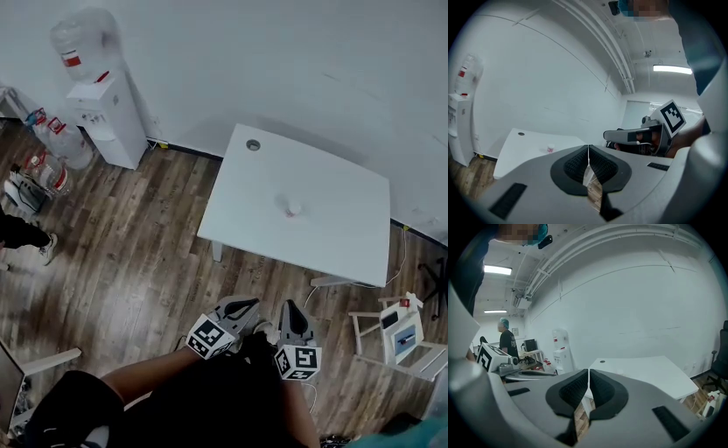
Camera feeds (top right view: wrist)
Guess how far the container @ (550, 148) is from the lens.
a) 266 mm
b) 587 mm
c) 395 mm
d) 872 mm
c) 395 mm
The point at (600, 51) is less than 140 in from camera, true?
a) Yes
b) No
a) Yes
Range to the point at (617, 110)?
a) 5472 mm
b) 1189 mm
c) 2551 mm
c) 2551 mm
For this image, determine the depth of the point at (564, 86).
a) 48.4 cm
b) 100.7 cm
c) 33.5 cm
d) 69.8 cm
b) 100.7 cm
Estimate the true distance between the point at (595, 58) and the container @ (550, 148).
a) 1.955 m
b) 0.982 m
a) 1.955 m
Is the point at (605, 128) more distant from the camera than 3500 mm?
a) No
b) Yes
a) No
